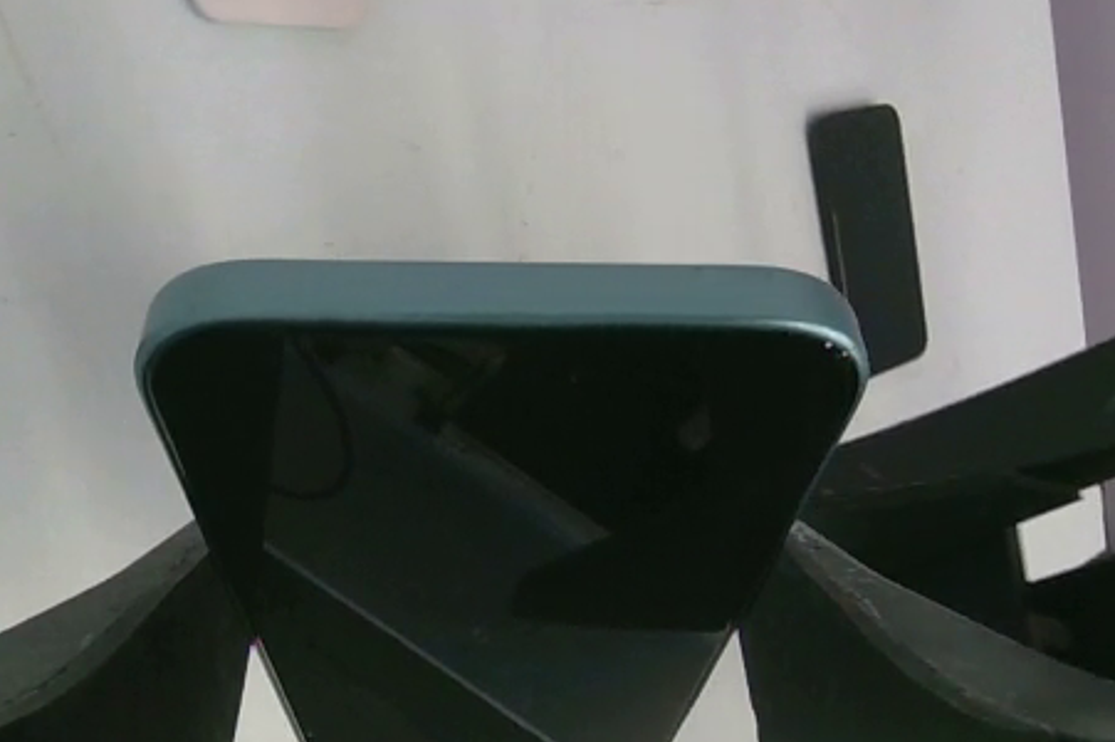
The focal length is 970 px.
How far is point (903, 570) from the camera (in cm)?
21.9
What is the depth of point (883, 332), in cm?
54.6
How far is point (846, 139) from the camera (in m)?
0.53
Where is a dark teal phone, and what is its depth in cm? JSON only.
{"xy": [498, 505], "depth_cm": 10.9}
